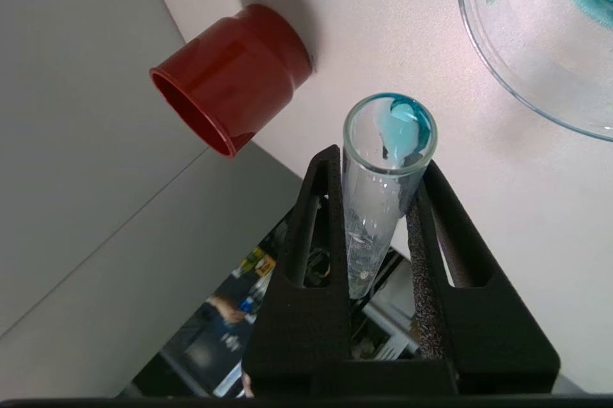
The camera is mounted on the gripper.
> Please work out how wide the dark-red cup is. A rough figure will do.
3in
